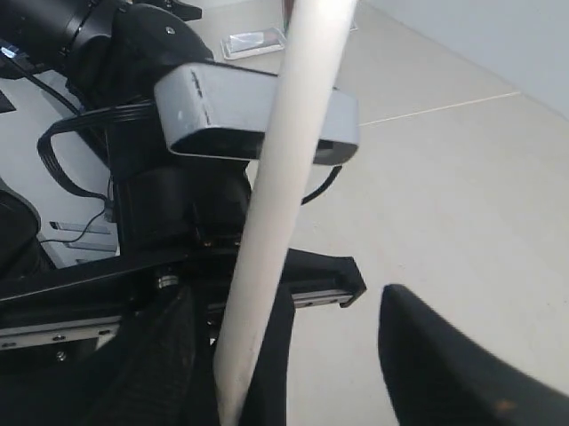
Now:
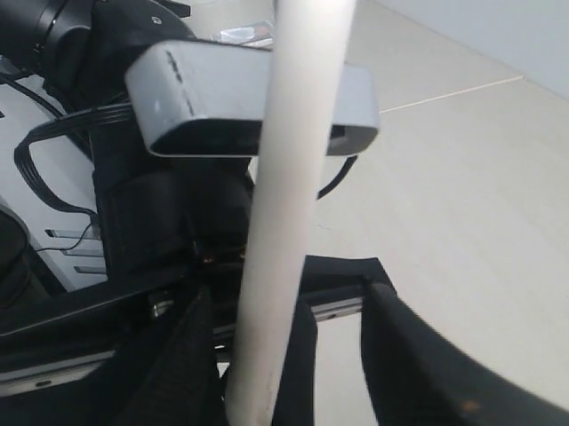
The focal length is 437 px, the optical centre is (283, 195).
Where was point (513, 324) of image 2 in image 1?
[493, 326]
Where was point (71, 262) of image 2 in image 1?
[72, 254]
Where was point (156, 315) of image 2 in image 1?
[160, 287]
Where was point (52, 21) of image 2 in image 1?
[78, 28]
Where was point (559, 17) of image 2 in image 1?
[557, 36]
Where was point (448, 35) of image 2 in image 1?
[451, 49]
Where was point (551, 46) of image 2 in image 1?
[548, 64]
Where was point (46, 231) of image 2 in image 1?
[51, 223]
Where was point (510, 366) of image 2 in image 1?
hidden
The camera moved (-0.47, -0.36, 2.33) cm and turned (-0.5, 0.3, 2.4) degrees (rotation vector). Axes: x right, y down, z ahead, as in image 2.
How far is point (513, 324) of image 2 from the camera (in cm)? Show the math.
Same point in image 1: (493, 326)
Lens distortion: small
Corrected for the turn = (493, 326) rotated by (0.5, -0.3, -2.4) degrees = (495, 313)
Disparity in x = 495 - 513 = -18 px
Pixels from centre = 495 - 283 = 212 px
Depth = (focal length * move right - pixels from centre * move ahead) / disparity = (437 * (-0.47) - 212 * 2.33) / (-18) = (-205.39 - 493.96) / (-18) = -699.35 / (-18) = 38.9 cm
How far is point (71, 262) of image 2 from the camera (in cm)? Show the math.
Same point in image 1: (72, 254)
Lens distortion: small
Corrected for the turn = (72, 254) rotated by (0.5, -0.3, -2.4) degrees = (72, 259)
Disparity in y = 259 - 262 = -3 px, too small to triangulate
Estimated depth ≈ 138.9 cm
